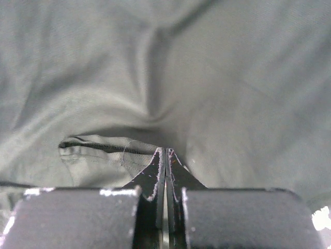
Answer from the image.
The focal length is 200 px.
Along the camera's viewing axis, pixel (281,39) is 15.4cm out.
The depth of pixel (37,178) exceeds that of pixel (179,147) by 5.0cm.
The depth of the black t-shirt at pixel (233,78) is 17.1cm.
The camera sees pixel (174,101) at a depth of 18.7cm.
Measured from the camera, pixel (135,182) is 8.6cm away.
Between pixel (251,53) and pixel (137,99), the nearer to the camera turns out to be pixel (251,53).
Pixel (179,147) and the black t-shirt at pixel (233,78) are 8.3cm apart.
